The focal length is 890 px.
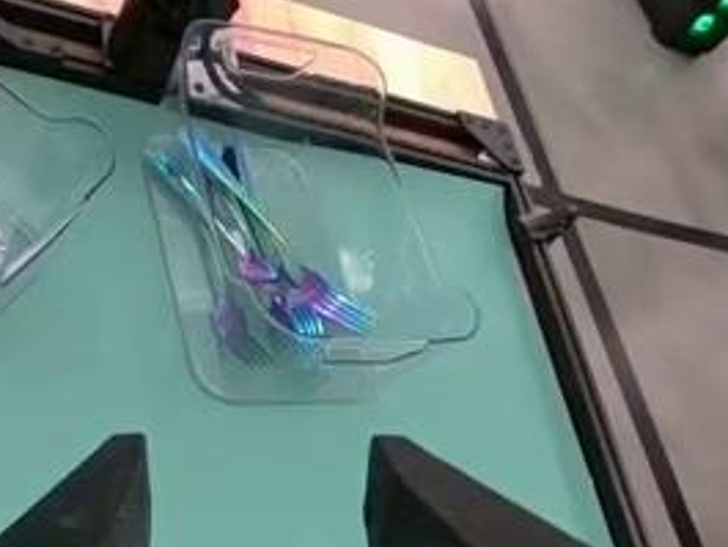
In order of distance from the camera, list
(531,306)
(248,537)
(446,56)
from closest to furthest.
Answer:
(248,537)
(531,306)
(446,56)

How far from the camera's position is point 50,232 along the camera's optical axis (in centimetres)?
57.5

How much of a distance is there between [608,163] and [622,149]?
119 millimetres

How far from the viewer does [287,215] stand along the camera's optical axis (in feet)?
2.344

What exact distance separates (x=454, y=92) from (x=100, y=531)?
2.898ft

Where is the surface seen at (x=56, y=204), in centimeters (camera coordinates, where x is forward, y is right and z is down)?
(59.6, -21.1, -4.9)

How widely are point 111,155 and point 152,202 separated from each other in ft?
0.155

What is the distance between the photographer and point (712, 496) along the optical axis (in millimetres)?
2231

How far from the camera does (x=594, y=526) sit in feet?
2.314

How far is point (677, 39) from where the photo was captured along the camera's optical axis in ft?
11.567

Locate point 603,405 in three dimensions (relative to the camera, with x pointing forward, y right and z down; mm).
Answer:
(768, 187, 107)

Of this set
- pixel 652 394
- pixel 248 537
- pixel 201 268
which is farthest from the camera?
pixel 652 394

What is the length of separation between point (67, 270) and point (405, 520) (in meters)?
0.517

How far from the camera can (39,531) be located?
0.073 metres

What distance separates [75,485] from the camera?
0.085 meters

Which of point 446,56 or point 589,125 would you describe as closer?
point 446,56

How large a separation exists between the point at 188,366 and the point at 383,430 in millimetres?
150

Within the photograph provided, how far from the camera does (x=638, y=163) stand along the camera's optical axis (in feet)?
9.600

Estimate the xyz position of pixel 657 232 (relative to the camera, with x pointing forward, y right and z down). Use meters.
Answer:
(2.754, 0.803, -0.109)

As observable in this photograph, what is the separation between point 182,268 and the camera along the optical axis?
2.050 ft

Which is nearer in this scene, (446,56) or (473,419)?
(473,419)

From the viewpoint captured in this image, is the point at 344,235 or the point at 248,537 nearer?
the point at 248,537

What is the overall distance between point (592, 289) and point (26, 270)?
203.6cm
